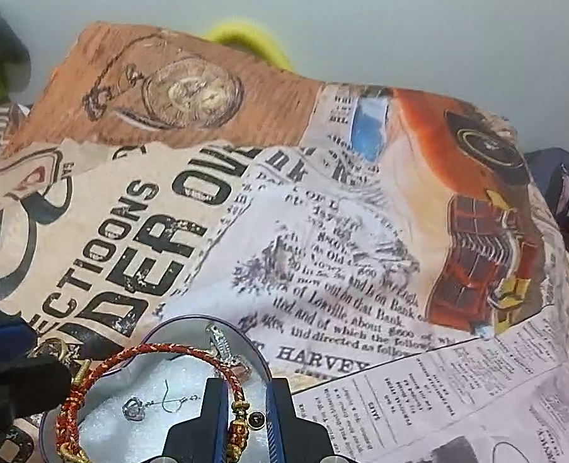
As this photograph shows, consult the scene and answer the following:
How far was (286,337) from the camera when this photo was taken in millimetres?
202

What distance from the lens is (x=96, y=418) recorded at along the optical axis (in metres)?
0.136

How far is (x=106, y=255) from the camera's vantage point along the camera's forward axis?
0.226 meters

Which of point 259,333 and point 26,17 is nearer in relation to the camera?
point 259,333

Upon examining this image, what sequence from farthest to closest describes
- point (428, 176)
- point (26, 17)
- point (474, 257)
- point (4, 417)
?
point (26, 17) > point (428, 176) > point (474, 257) > point (4, 417)

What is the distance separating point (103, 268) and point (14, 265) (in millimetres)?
64

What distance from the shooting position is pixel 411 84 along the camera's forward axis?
4.023ft

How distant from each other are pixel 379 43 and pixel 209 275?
1.204 m

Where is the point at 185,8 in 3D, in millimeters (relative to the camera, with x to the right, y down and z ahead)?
(-306, -779, 1150)

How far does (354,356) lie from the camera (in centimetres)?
19.7

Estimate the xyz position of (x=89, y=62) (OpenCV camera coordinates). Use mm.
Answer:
(-282, -269, 499)

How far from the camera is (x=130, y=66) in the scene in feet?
1.576

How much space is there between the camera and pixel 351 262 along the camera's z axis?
0.818ft

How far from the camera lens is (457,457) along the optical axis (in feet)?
0.480

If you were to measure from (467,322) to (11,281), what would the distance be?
0.986 ft

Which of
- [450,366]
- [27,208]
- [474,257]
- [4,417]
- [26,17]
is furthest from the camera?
[26,17]

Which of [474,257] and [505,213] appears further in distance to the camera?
[505,213]

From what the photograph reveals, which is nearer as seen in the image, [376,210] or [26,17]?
[376,210]

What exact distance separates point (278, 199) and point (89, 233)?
13.1 cm

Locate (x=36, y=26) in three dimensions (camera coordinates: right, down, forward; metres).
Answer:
(-0.943, -0.882, 1.178)

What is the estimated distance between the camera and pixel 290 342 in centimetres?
20.0

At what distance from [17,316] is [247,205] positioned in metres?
0.166

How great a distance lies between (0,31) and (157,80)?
4.119 feet
